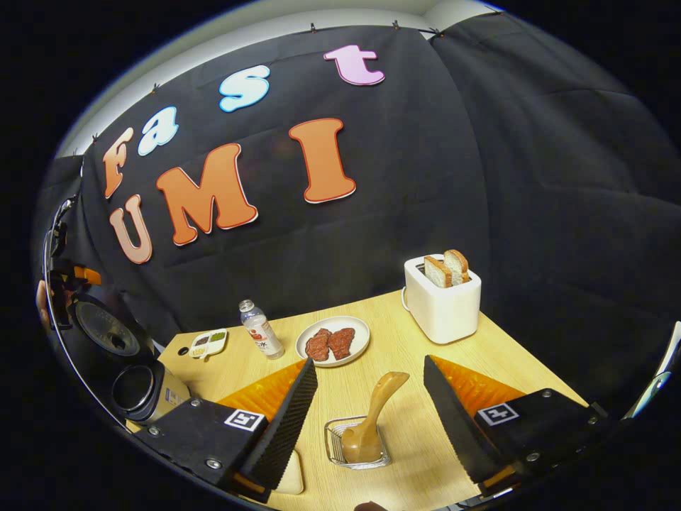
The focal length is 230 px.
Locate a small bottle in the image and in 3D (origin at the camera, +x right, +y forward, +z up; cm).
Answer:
(261, 328), at (-20.2, 52.1, -20.5)

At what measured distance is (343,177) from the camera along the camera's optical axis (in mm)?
674

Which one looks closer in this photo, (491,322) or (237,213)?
(491,322)

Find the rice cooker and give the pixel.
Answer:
[135, 387]

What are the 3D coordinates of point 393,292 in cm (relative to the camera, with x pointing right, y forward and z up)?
(18.2, 76.5, -14.4)

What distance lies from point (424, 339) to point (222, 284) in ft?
2.364

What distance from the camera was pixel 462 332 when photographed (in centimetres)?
41.8

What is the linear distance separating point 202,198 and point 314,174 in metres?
0.398

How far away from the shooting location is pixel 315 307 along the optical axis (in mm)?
826

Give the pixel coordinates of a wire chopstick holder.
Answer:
(334, 436)

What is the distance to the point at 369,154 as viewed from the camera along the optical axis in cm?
65.1

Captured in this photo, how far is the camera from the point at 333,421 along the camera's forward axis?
31.6 cm

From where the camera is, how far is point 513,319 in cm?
67.8

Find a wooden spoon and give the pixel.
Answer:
(373,419)

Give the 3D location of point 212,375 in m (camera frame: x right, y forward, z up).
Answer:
(-0.387, 0.501, -0.386)

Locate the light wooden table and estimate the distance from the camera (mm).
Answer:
[398, 341], 509 mm

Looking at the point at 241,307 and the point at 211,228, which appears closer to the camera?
the point at 241,307

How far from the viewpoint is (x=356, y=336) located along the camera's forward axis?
22.23 inches

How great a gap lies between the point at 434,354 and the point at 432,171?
2.074ft

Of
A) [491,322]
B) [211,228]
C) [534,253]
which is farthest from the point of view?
[211,228]

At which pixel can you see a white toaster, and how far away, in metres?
[442,298], 0.395 metres

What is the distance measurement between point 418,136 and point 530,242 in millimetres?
545

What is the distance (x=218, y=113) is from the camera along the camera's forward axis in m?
0.553
